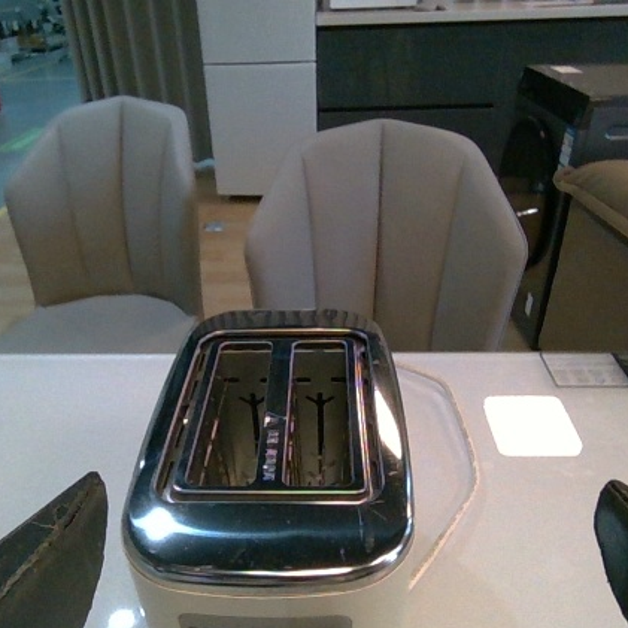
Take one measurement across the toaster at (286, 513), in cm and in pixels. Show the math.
Physical span ≈ 14.5 cm
Edge pixels: (124, 513), (412, 513)
Span in pixels = 412 - 124 = 288 px
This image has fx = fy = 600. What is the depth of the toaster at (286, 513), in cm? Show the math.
Distance = focal length · physical span / span in pixels = 600 · 14.5 / 288 = 30.2 cm
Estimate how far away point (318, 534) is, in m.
0.28
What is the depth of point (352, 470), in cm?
32.0
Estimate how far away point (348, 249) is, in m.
1.12
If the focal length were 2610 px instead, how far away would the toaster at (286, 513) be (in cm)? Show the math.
Distance = focal length · physical span / span in pixels = 2610 · 14.5 / 288 = 131.4 cm
